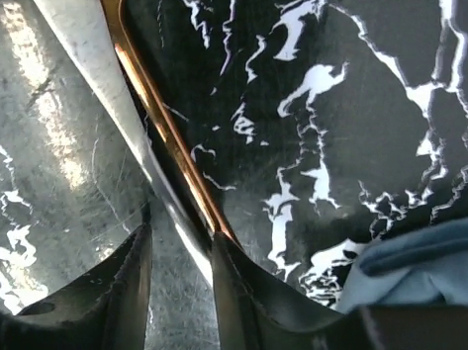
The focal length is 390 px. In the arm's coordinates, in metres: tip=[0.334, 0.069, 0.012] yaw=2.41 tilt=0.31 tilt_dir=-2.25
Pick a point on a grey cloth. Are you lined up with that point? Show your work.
Grey cloth: at (442, 263)
Where the gripper would land: (177, 230)
Error right in the picture ~ 0.099 m
Error up in the picture ~ -0.004 m
Picture right, in the arm's axes = (cos(yaw), sin(yaw)) = (cos(2.41), sin(2.41)) = (-0.744, 0.668)
Picture up, in the arm's axes = (-sin(yaw), cos(yaw)) = (-0.668, -0.744)
Move = error right * picture right + error up * picture up = 0.099 * (-0.744, 0.668) + (-0.004) * (-0.668, -0.744) = (-0.071, 0.069) m
Target = tip + move = (0.334, 0.069) + (-0.071, 0.069) = (0.263, 0.138) m
Length of the move = sqrt((-0.071)**2 + 0.069**2) = 0.099 m
Lined up (within 0.02 m)? 0.099 >= 0.02, so no
